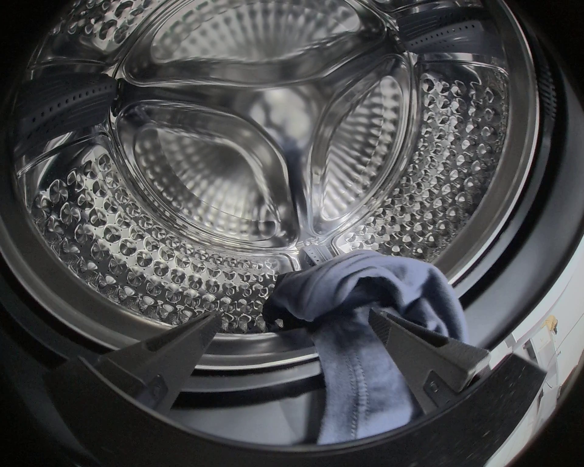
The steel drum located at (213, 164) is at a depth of 21 centimetres.
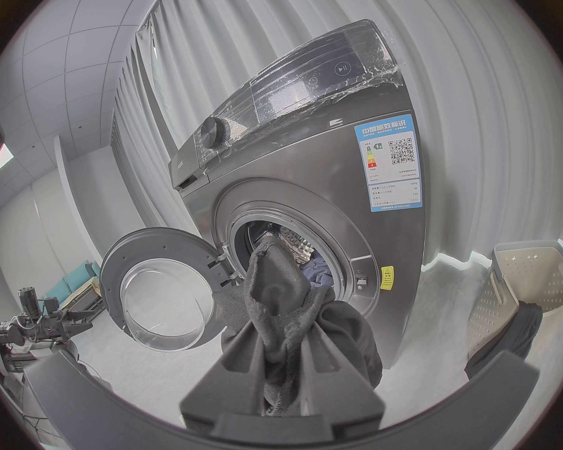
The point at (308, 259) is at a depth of 69 centimetres.
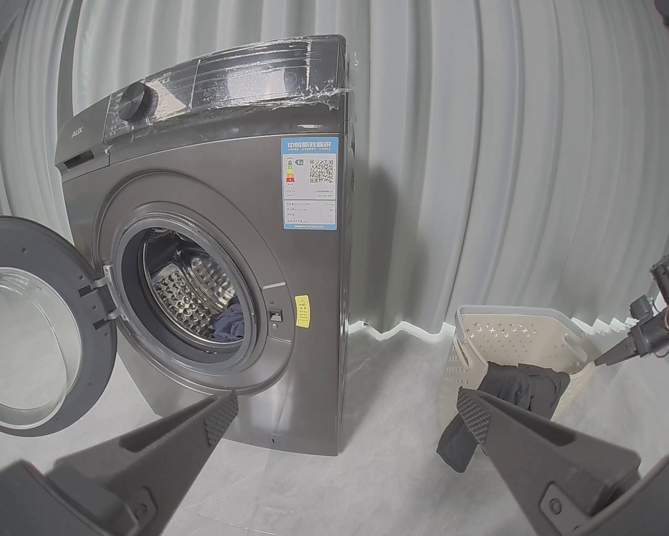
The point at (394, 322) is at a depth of 103 centimetres.
